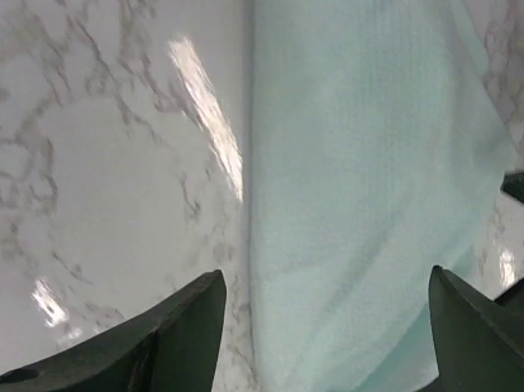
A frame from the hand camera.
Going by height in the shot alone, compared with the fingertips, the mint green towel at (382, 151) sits higher.
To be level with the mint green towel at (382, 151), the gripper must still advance 134 millimeters.
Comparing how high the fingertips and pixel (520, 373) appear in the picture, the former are higher.
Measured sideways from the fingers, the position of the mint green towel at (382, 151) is 33 millimeters to the right.
